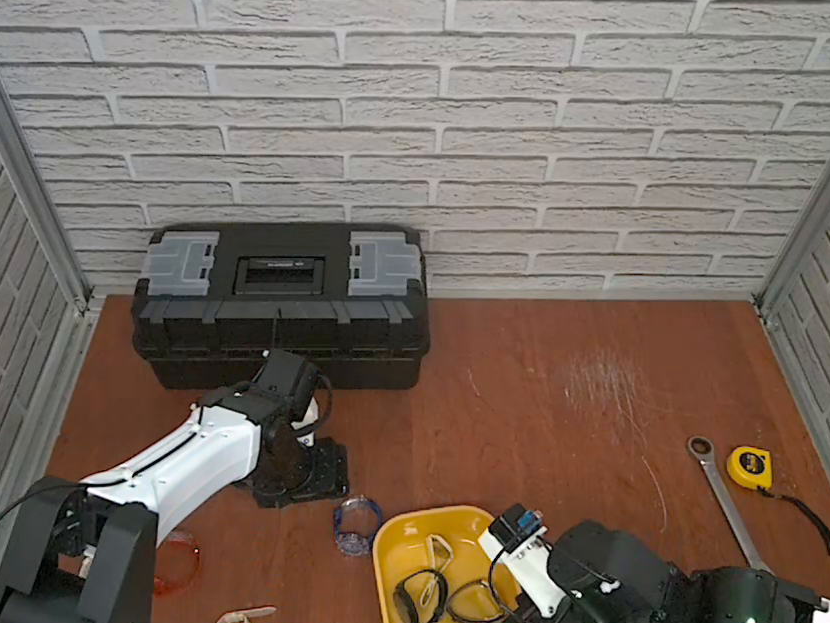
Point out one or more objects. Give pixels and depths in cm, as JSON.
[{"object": "blue transparent watch", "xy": [356, 516], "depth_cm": 97.1}, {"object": "white slim strap watch", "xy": [441, 554], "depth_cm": 91.1}, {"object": "black digital watch", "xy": [419, 596], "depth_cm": 88.6}, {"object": "silver ratchet wrench", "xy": [701, 447], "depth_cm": 104.0}, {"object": "yellow tape measure", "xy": [751, 468], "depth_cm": 99.6}, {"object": "black plastic toolbox", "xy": [215, 306], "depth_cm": 97.7}]
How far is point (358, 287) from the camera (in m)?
0.998
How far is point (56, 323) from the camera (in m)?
1.213
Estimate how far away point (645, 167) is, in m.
1.089
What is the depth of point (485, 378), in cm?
112.5
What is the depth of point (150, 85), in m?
0.982
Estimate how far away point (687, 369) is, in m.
1.140
